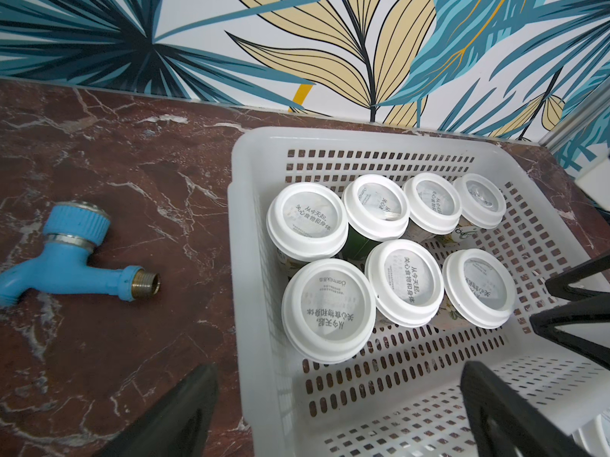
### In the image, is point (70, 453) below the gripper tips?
Yes.

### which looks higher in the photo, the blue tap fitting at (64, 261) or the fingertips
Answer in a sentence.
The blue tap fitting at (64, 261) is higher in the photo.

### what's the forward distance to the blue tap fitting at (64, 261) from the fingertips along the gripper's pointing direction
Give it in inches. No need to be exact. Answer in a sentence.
Ignoring sideways offset, the blue tap fitting at (64, 261) is ahead of the fingertips along the approach axis by 4 inches.

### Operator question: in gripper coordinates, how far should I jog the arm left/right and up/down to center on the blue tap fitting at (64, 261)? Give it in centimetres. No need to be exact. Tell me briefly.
Shift 22 centimetres to the left and 3 centimetres down.

